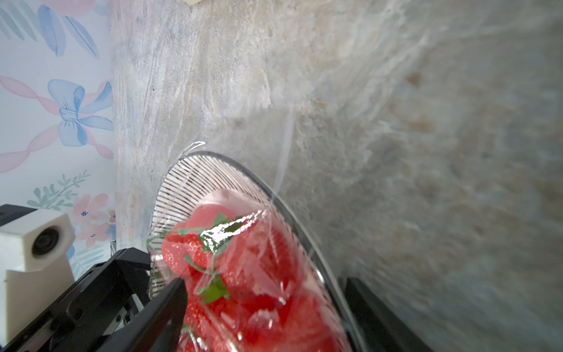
[INFO] the plastic wrap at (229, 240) left-right relation to gripper: left
[INFO] forward gap from the jaw tips along the approach axis to the plastic wrap: 2.1 cm
